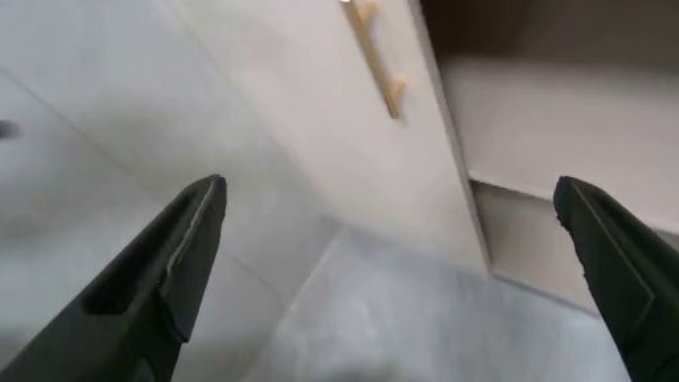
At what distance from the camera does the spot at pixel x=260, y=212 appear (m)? The camera is 0.895 m from the spot at pixel x=260, y=212.
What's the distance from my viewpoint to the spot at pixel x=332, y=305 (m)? Roughly 1.007 m.
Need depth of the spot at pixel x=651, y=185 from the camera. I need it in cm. Close to 46.1 cm.
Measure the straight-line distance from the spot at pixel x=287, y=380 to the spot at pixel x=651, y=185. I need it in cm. 79.0 cm
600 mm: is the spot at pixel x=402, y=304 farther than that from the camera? yes
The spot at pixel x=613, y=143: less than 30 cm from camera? no
